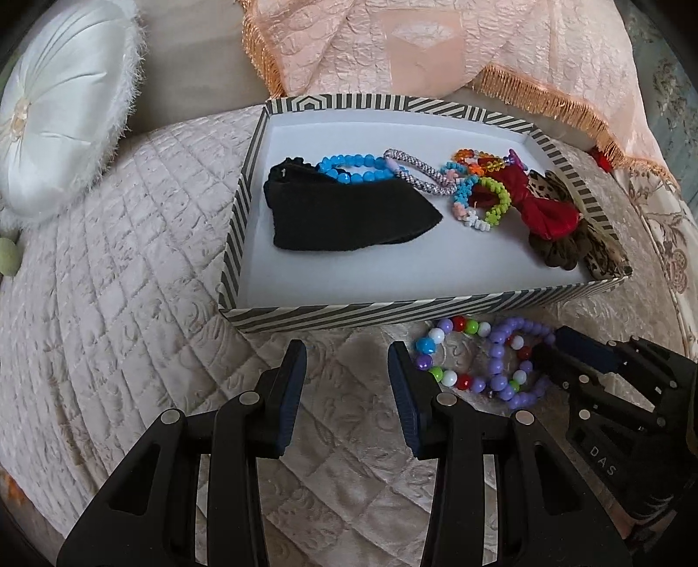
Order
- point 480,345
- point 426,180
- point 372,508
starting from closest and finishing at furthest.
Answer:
point 372,508 < point 480,345 < point 426,180

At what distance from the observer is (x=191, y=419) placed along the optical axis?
0.070 m

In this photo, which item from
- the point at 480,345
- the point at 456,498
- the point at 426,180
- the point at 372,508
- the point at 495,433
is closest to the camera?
the point at 456,498

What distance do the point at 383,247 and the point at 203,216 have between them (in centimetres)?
14.7

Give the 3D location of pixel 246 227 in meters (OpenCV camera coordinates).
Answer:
(-0.065, -0.038, 0.165)

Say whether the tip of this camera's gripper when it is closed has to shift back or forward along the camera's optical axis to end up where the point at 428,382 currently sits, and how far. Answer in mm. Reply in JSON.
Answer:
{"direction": "back", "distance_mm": 44}

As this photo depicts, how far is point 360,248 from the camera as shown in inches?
6.95

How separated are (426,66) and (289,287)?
1.052 feet

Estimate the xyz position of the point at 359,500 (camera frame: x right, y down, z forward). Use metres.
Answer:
(0.007, 0.111, 0.107)

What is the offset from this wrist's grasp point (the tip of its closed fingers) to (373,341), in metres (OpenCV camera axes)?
(0.016, -0.003, 0.020)

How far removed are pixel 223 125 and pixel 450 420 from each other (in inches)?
14.62

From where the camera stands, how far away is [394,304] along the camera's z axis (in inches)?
4.73

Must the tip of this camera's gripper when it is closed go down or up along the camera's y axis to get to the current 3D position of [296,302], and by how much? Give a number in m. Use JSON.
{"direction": "up", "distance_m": 0.025}

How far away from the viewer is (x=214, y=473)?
47 millimetres

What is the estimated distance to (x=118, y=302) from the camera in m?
0.158

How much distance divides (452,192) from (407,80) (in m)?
0.205

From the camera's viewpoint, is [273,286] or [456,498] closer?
[456,498]

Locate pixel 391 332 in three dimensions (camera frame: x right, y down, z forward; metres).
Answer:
(0.027, 0.027, 0.153)

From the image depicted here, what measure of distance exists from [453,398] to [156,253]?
224mm

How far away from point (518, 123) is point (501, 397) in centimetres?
31.9

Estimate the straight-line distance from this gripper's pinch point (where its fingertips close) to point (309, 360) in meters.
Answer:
0.025

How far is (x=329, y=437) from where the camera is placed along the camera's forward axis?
0.409 feet

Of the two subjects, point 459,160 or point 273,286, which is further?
point 459,160

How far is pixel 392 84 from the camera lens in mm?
273

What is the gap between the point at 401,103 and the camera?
0.234m

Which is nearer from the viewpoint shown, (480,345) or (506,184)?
(480,345)

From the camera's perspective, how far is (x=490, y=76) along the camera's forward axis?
0.243 metres
